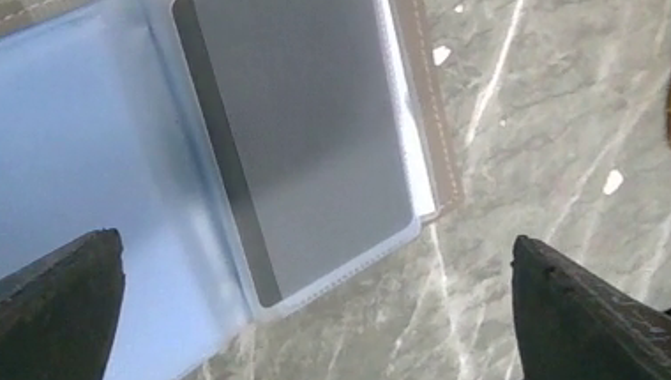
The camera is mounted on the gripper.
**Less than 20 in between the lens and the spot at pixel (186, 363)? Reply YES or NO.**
YES

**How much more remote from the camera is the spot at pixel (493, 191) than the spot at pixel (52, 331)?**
Estimated 5.7 in.

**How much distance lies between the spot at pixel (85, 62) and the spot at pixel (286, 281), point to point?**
About 3.1 in.

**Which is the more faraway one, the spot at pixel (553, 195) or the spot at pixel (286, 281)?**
The spot at pixel (553, 195) is deeper.

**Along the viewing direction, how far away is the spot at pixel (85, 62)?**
That's 6.3 in.

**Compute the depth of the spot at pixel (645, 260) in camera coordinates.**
Close to 12.6 in.

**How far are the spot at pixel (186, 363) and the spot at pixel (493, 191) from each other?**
Just about 4.6 in.

